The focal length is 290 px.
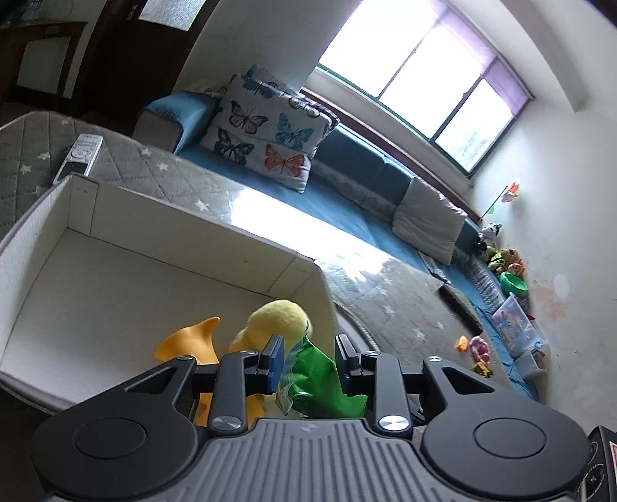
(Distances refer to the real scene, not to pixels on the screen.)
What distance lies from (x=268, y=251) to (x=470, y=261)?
90.70 inches

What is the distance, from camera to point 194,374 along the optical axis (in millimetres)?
84

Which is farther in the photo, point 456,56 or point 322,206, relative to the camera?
point 456,56

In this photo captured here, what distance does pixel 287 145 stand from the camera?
1389mm

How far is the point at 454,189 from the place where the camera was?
8.303 ft

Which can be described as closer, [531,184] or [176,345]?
[176,345]

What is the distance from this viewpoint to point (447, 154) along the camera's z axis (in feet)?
7.97

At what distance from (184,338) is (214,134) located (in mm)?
1352

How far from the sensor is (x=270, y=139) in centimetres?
135.3

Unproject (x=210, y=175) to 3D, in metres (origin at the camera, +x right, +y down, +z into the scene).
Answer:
(-0.170, -0.160, 0.443)

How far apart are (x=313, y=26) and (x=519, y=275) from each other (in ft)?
7.55

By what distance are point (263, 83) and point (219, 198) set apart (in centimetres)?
120.1

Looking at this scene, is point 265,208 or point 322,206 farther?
point 322,206

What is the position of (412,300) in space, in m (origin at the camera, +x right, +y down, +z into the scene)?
(0.191, 0.056, 0.520)

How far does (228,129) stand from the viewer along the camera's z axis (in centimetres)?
127.2

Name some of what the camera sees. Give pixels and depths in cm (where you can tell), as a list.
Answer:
- open white box [193, 216]: 23.6 cm
- remote control [79, 158]: 26.5 cm
- yellow plush duck [278, 321]: 19.5 cm
- bright window [424, 70]
- blue sofa [347, 205]: 172.0 cm
- butterfly cushion [266, 135]: 133.9 cm

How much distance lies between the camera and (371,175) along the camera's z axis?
69.67 inches

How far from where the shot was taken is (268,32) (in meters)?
1.26
